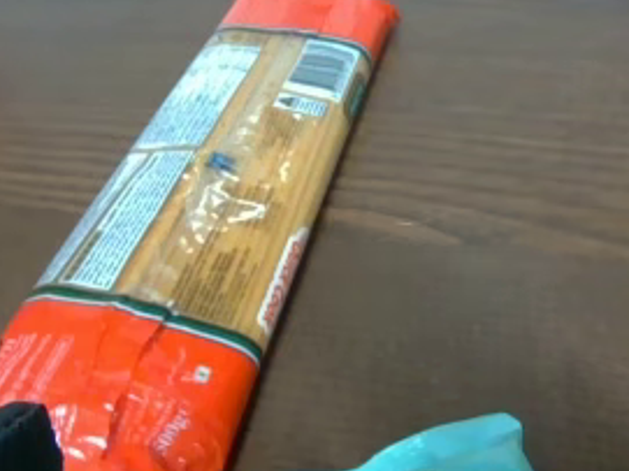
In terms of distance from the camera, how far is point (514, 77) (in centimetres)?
37.7

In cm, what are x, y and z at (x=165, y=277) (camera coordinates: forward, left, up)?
(27.0, 5.0, -1.4)

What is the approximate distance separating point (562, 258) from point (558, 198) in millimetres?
36

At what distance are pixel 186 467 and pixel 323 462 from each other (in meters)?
0.042

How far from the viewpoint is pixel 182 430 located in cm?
23.0

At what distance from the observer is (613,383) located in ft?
0.800

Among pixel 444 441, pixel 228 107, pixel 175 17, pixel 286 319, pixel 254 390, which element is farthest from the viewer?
pixel 175 17

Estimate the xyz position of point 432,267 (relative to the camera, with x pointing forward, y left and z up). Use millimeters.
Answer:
(292, -47, -13)

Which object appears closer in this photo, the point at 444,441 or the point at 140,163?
the point at 444,441

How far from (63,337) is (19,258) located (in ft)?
0.308

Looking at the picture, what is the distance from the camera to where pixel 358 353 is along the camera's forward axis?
269 mm

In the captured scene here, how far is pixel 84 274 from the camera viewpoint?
271mm

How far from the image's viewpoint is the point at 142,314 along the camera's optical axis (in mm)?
256

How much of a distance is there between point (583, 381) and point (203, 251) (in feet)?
0.462

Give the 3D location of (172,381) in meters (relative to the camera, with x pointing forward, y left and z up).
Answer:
(0.238, 0.042, -0.044)

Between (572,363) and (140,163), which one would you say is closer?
(572,363)

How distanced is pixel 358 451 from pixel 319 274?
0.077 m

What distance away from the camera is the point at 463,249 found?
29.7 centimetres

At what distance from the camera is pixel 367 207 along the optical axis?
322mm

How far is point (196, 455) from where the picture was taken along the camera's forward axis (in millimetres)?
228

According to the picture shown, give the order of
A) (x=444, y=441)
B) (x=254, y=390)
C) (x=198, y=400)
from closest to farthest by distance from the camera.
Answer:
(x=444, y=441) → (x=198, y=400) → (x=254, y=390)

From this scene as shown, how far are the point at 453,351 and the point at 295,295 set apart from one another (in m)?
0.065

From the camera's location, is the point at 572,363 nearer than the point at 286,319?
Yes
